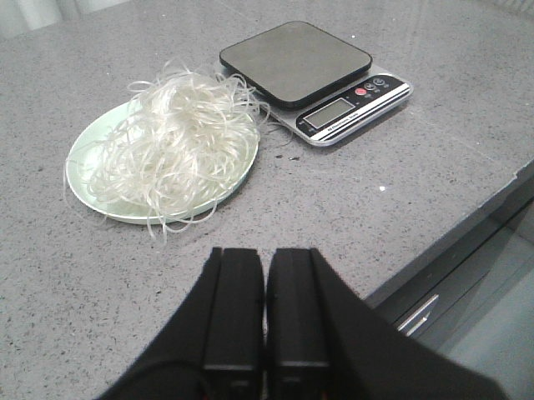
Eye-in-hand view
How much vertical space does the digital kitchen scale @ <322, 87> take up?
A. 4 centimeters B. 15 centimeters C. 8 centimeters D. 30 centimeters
A.
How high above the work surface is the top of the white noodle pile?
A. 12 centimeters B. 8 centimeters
B.
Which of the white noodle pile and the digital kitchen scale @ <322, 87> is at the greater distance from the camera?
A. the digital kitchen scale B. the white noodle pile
A.
